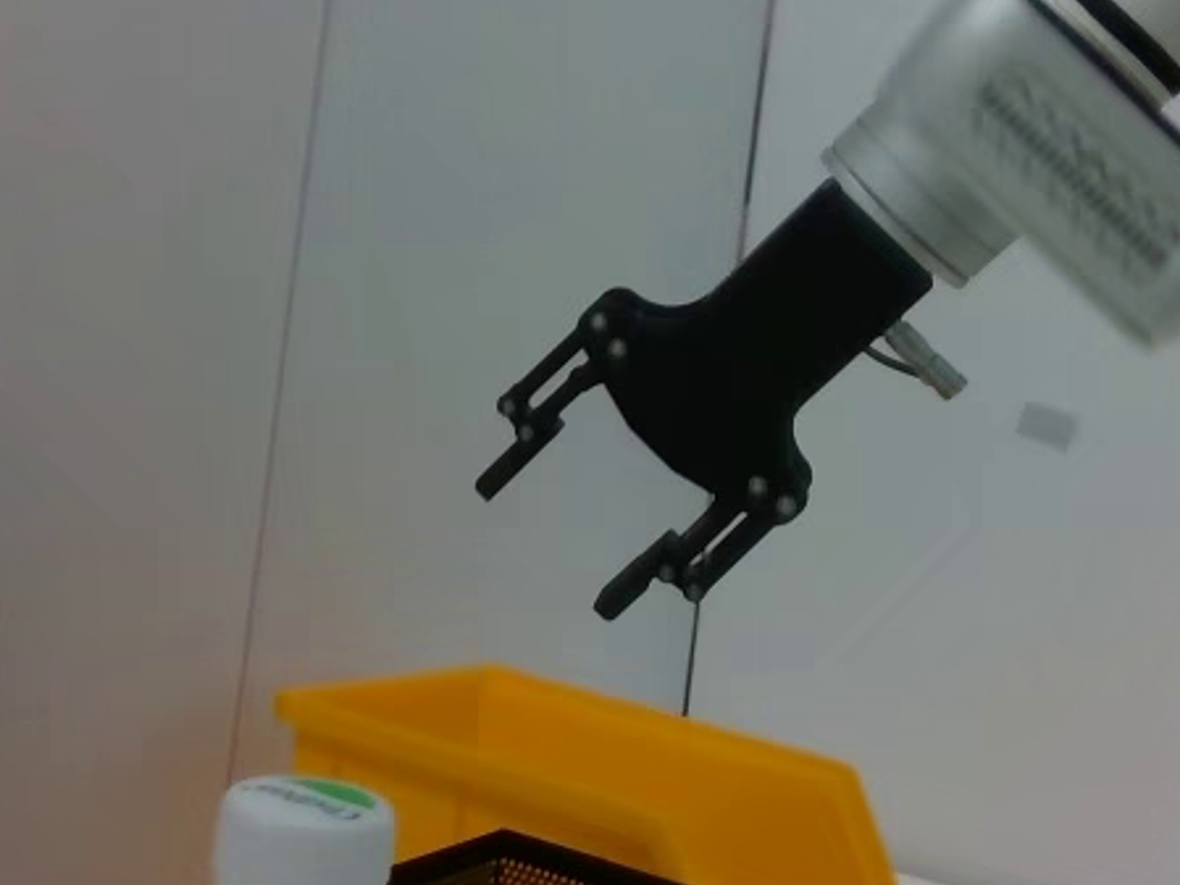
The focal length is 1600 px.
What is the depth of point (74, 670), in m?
0.60
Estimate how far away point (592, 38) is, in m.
0.86
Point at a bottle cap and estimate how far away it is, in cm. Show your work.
Pixel: (303, 833)
Endpoints: (217, 845), (393, 858)
Apparent span = sqrt((393 - 217)^2 + (858 - 845)^2) = 176 px
Real span ≈ 3.0 cm
Depth = focal length * real span / apparent span = 1600 * 3.0 / 176 = 27.3 cm
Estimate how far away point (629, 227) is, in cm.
91.0
